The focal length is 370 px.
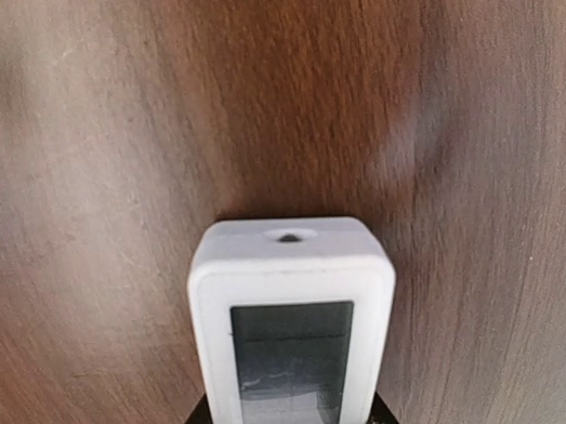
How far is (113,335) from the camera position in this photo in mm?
88

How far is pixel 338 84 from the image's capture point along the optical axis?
70mm

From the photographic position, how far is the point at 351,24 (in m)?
0.066

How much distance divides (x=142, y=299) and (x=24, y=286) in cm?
3.6

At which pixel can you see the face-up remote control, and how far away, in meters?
[290,358], 0.065 meters

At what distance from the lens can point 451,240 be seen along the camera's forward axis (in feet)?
0.277

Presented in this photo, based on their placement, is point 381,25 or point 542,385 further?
point 542,385

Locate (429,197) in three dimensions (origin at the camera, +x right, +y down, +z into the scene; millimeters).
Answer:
(34, -3, 80)

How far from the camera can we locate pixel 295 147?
7.4cm

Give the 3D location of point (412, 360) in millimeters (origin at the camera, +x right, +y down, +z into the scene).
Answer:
(38, 44, 98)

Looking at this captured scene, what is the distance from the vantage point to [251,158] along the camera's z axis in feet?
0.245

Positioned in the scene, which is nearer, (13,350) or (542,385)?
(13,350)

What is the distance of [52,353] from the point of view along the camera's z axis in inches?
3.54

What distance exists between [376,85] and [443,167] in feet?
0.080

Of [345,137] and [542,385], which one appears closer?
[345,137]

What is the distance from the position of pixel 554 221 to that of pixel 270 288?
8.4cm

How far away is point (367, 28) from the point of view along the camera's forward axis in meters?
0.067

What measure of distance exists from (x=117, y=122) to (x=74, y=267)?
0.038 meters
